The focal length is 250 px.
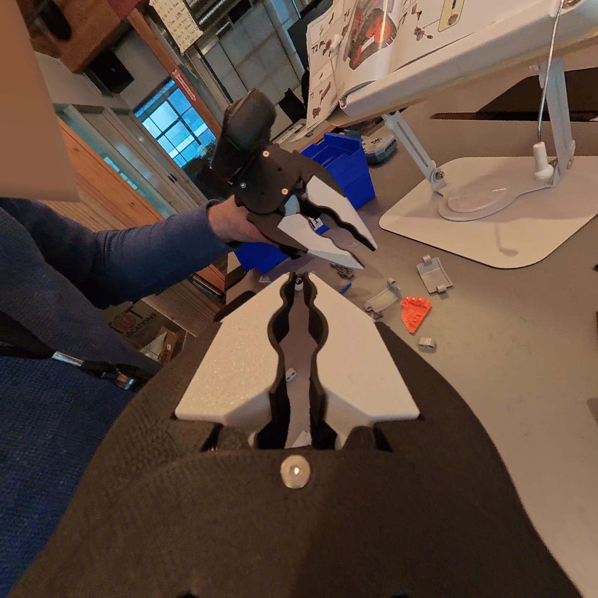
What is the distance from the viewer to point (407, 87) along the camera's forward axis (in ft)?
0.745

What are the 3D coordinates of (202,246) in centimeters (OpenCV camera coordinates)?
(-13.1, -7.1, 33.9)

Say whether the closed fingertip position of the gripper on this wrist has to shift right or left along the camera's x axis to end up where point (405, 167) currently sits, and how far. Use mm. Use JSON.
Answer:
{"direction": "right", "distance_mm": 202}

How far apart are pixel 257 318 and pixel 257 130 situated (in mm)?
151

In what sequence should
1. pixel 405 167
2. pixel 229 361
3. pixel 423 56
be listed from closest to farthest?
pixel 229 361 < pixel 423 56 < pixel 405 167

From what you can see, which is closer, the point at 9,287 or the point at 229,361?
the point at 229,361

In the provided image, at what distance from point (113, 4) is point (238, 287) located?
5386 mm

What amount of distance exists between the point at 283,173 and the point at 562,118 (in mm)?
246

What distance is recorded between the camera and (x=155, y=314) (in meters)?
2.650

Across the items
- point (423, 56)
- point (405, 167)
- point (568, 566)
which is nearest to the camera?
point (568, 566)

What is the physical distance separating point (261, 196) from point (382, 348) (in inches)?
8.64

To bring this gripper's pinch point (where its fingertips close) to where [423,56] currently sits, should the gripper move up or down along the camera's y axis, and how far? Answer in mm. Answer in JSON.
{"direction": "up", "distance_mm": 185}

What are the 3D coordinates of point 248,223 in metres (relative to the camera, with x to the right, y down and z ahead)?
(-0.059, -0.088, 0.293)

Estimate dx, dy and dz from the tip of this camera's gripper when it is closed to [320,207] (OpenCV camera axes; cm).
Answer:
(2.3, -8.1, 11.2)

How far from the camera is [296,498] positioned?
0.046 m

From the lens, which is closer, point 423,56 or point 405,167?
point 423,56

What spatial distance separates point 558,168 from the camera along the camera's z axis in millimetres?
255

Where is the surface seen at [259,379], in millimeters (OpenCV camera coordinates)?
(-11, 23, 72)

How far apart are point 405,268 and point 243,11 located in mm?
7338

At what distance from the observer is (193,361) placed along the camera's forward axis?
7.8 centimetres

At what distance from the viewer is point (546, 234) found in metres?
0.241

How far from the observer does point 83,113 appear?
3487 mm

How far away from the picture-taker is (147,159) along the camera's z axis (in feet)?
14.210

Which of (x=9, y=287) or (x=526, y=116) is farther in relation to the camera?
(x=526, y=116)

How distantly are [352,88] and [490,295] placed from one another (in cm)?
25.4

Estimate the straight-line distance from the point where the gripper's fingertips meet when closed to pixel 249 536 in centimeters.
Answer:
12.4

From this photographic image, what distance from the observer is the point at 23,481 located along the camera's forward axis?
15.7 cm
